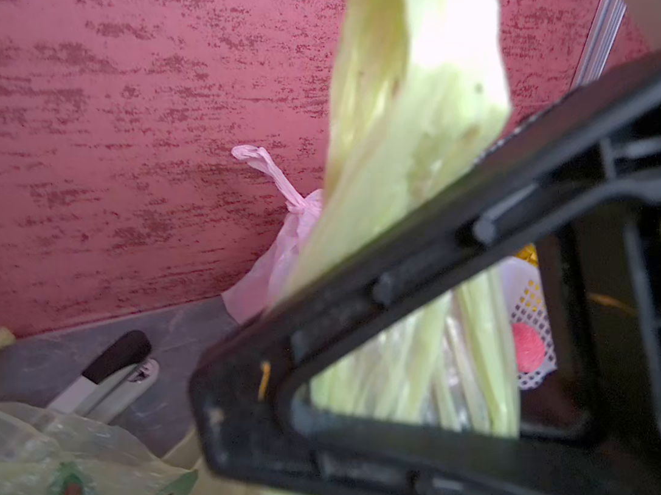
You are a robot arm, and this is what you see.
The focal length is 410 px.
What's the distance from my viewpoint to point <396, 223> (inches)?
2.2 inches
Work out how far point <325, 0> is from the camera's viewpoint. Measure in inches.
18.8 inches
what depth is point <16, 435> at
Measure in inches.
16.4 inches
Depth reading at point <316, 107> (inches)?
21.7 inches
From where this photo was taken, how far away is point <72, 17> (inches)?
16.2 inches
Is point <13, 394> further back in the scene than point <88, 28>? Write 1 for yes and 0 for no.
1
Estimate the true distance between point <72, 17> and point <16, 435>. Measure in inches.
14.3 inches
